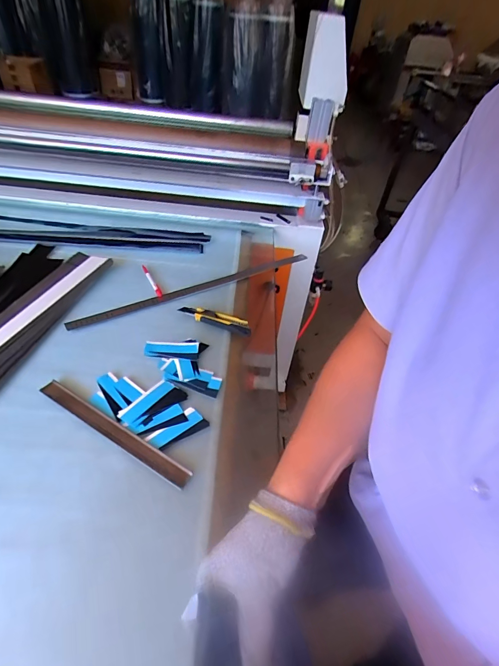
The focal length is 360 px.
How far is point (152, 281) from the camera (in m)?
0.834
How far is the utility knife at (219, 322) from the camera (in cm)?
75.0
